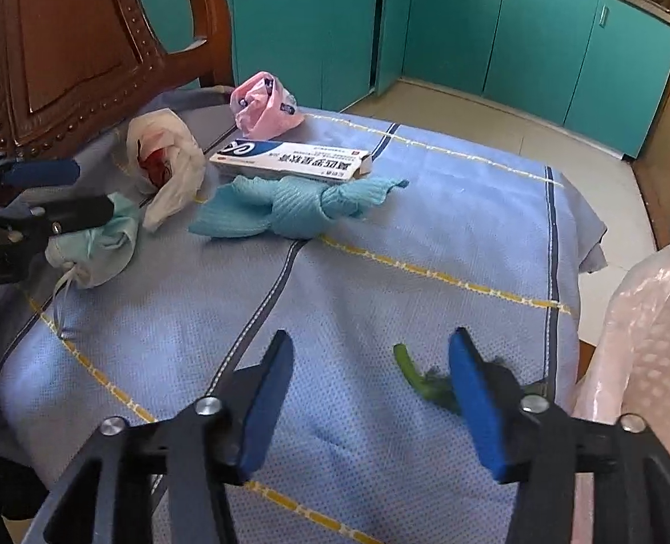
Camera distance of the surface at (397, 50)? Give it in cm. about 135.5 cm
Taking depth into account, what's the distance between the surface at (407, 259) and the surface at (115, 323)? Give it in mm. about 191 mm
